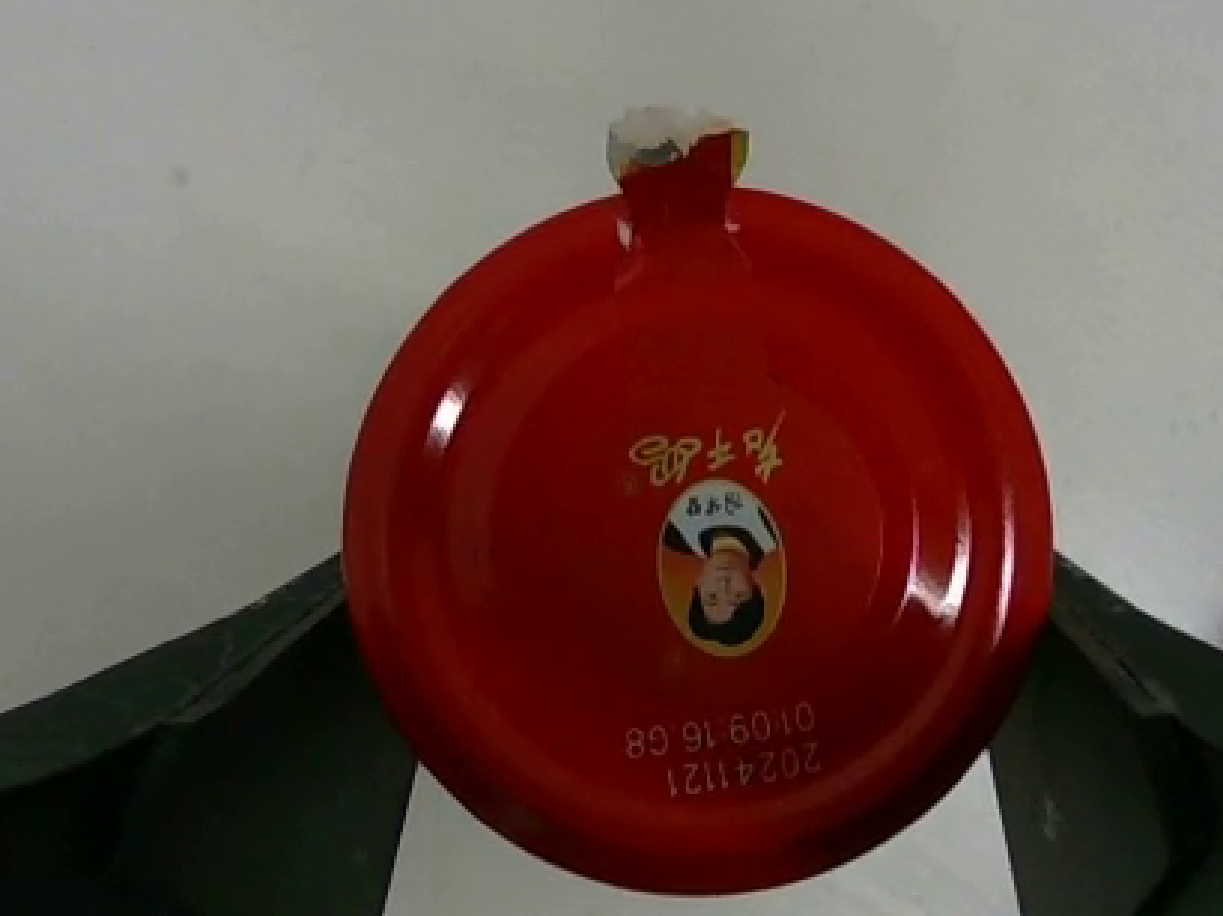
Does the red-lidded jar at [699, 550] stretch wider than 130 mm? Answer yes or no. No
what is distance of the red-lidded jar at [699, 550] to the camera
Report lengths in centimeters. 10.6 cm
